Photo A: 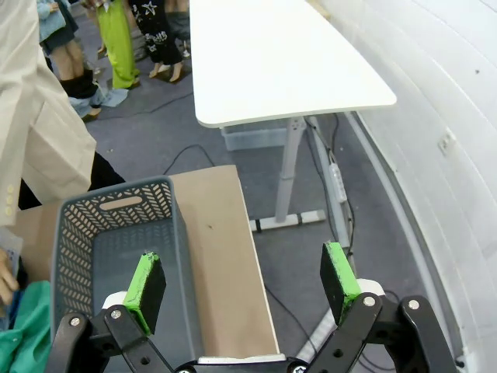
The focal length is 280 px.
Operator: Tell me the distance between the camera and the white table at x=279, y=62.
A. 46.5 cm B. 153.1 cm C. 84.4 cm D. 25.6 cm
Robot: C
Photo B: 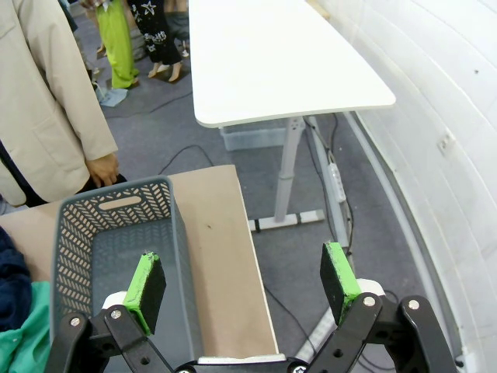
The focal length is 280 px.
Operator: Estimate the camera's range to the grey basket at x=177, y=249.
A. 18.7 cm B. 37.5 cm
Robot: B
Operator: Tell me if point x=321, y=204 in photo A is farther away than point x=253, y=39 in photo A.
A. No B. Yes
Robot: B
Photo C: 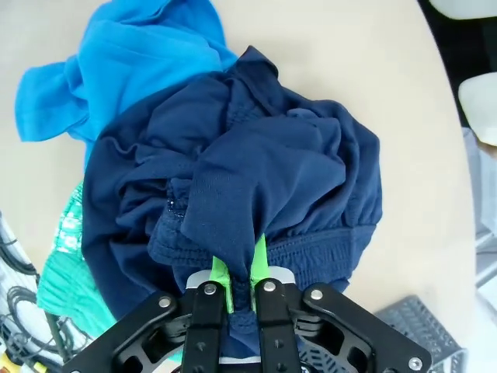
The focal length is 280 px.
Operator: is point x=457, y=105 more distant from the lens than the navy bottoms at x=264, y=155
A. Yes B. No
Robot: A
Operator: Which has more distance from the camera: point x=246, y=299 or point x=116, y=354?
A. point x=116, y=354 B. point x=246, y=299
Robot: B
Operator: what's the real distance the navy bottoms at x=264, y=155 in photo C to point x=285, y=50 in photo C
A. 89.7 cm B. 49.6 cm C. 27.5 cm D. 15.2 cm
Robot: D
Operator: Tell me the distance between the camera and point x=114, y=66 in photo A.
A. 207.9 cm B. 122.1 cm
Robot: A
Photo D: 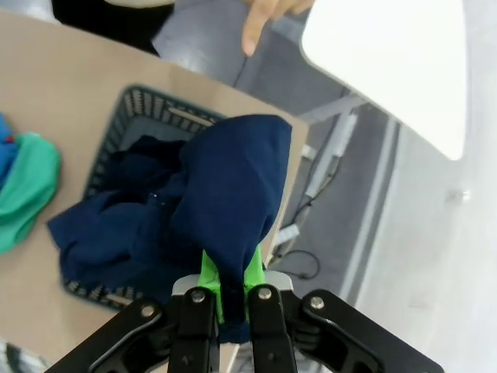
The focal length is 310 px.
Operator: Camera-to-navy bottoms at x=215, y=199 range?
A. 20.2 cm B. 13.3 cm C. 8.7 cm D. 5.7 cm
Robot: B
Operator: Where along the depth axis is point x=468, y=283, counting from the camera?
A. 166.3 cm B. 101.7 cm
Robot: B
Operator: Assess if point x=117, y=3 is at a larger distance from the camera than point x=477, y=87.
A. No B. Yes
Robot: A
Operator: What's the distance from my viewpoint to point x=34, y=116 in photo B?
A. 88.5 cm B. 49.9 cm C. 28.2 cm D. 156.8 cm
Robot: B
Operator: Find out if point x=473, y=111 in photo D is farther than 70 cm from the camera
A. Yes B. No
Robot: A
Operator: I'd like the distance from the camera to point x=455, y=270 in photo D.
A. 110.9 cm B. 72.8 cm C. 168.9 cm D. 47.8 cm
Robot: A
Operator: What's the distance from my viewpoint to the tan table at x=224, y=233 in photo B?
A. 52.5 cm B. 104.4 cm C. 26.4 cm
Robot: A
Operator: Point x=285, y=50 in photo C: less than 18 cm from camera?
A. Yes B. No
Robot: B
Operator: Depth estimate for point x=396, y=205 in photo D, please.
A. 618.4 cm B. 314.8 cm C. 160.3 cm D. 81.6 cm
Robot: C
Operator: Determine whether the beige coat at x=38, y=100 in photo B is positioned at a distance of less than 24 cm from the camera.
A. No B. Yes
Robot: A
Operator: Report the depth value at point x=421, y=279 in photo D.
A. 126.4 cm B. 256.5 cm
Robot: A
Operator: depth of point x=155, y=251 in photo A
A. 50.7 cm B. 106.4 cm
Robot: A
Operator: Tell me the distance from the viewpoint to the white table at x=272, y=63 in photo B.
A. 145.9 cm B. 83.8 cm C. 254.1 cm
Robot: B
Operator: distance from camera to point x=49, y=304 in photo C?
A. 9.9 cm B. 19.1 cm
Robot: B
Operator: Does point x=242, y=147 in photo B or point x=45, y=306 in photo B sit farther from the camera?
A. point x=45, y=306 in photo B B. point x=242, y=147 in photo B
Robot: B
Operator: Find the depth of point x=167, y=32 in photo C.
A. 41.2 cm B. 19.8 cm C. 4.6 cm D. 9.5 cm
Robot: B
